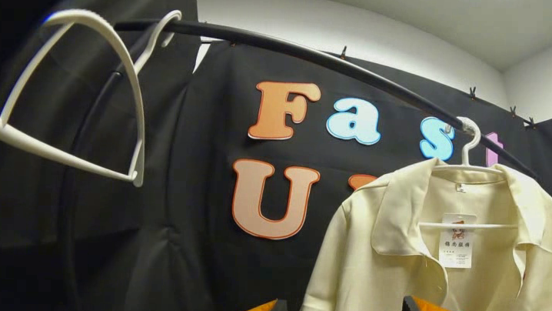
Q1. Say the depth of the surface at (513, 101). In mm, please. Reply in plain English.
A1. Along the camera's viewing axis, the surface at (513, 101) is 1436 millimeters out.

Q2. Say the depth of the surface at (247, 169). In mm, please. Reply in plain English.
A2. Along the camera's viewing axis, the surface at (247, 169) is 936 millimeters out.

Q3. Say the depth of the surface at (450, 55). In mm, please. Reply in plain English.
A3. Along the camera's viewing axis, the surface at (450, 55) is 1529 millimeters out.

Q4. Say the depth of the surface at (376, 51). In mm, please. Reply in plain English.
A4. Along the camera's viewing axis, the surface at (376, 51) is 1451 millimeters out.

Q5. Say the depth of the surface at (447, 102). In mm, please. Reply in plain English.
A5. Along the camera's viewing axis, the surface at (447, 102) is 934 millimeters out.

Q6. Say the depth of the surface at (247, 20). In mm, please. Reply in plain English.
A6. Along the camera's viewing axis, the surface at (247, 20) is 1462 millimeters out.

